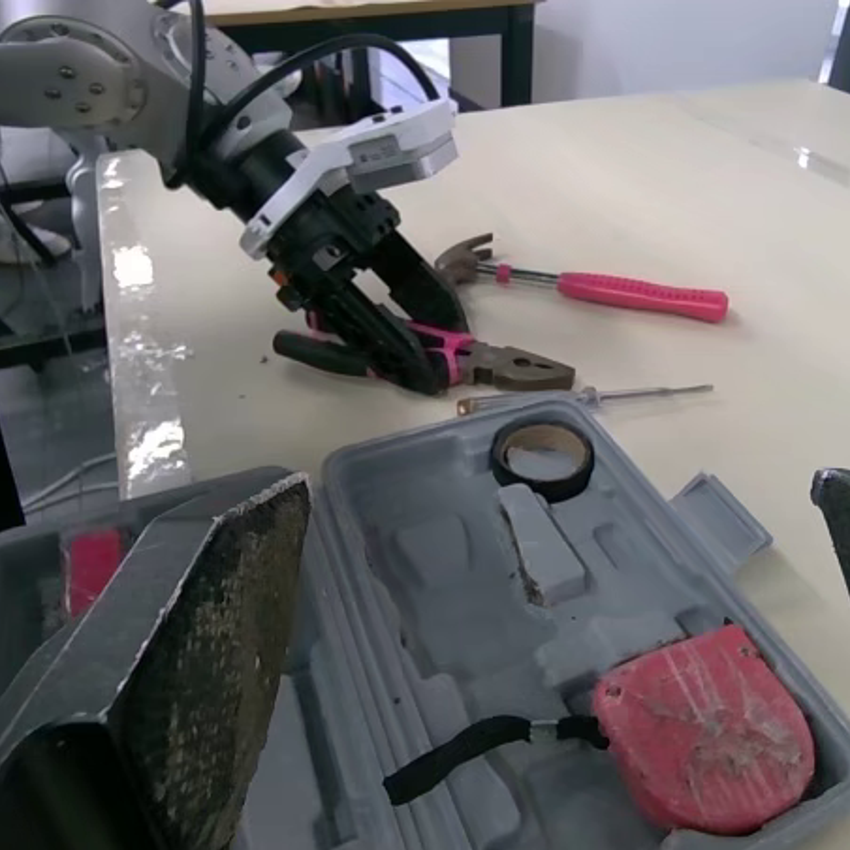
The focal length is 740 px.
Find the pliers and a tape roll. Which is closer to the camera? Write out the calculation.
Pliers: at (465, 362), depth ≈ 37.6 cm
Tape roll: at (544, 456), depth ≈ 32.6 cm
Compare the depths: 32.6 < 37.6
Closer to the camera: tape roll
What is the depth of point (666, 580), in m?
0.271
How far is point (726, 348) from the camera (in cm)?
41.9
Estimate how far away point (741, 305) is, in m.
0.460
